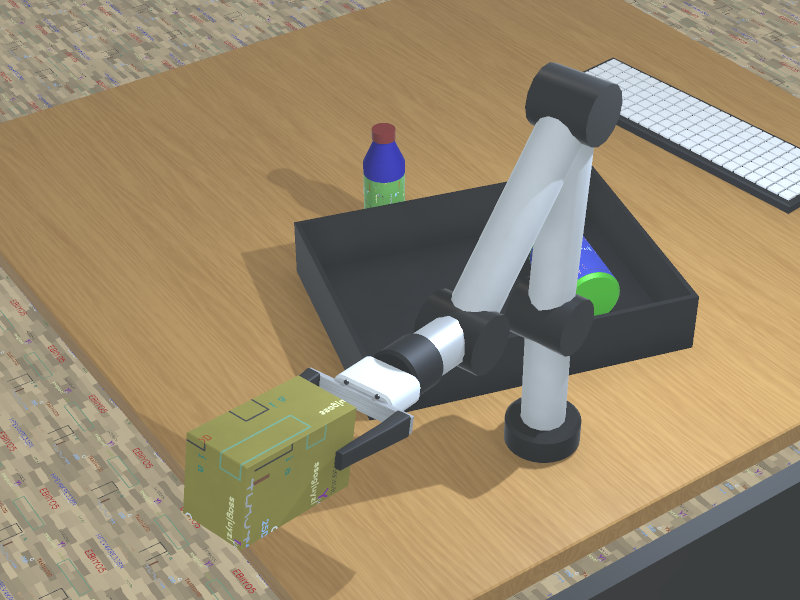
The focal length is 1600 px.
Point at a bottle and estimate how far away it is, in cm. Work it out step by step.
Pixel: (383, 168)
Edges: (384, 123), (384, 204)
Size in pixels = 204 − 123 = 81 px
Actual size ≈ 10.4 cm
Depth = focal length × actual size / size in pixels = 1600 × 10.4 / 81 = 205.4 cm
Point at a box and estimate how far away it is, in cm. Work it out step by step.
Pixel: (266, 461)
Edges: (183, 510), (354, 406)
Size in pixels = √((354 − 183)² + (510 − 406)²) = 200 px
Actual size ≈ 16.4 cm
Depth = focal length × actual size / size in pixels = 1600 × 16.4 / 200 = 131.2 cm
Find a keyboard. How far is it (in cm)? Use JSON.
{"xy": [706, 136], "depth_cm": 223.1}
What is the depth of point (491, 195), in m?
2.031
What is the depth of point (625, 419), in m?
1.780
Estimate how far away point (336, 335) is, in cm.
185.8
